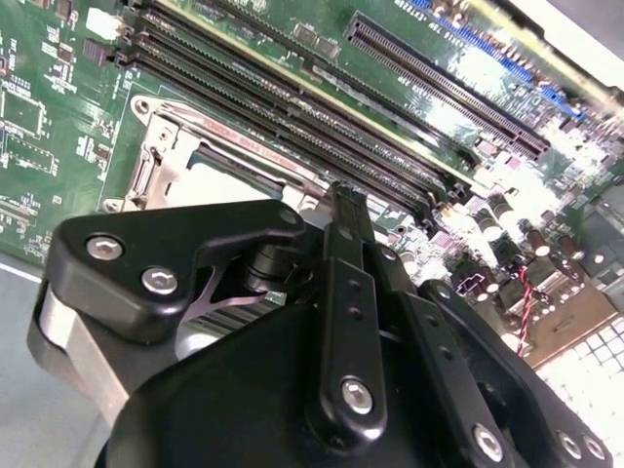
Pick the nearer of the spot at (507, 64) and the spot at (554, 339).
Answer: the spot at (507, 64)
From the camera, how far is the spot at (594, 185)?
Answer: approx. 6.6 inches
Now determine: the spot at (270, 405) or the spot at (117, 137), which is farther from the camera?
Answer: the spot at (117, 137)
